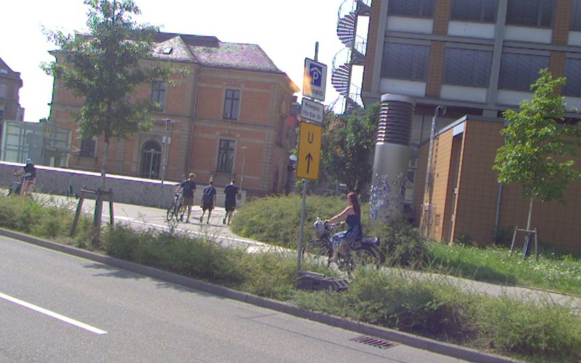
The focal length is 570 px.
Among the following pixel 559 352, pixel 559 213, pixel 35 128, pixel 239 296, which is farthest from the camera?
pixel 35 128

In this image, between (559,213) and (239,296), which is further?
(559,213)

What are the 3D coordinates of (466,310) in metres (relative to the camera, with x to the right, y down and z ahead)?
(2.39, 1.68, 7.51)

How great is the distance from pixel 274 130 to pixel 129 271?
1470 inches

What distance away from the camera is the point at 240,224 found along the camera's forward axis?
1876 centimetres

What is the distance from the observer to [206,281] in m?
9.44

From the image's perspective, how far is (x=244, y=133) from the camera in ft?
157

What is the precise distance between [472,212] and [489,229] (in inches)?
34.4

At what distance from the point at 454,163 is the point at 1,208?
1679 cm

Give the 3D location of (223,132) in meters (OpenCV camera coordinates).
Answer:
(-5.47, -3.89, 48.11)

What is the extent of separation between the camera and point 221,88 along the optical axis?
159 feet

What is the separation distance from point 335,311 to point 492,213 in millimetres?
14732

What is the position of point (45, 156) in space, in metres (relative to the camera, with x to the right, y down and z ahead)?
(-17.11, -1.61, 41.41)

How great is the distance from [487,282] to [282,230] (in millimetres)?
6109

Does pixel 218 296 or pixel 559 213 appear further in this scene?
pixel 559 213

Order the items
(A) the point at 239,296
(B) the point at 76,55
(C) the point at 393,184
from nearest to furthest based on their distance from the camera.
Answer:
(A) the point at 239,296
(B) the point at 76,55
(C) the point at 393,184

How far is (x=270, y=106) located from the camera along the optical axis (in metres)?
47.3

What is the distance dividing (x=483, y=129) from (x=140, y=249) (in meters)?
14.8

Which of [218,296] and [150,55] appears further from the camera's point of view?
[150,55]

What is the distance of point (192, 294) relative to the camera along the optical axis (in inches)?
346

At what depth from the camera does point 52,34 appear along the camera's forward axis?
1222 centimetres

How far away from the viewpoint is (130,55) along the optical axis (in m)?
12.8

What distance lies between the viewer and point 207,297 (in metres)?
8.74
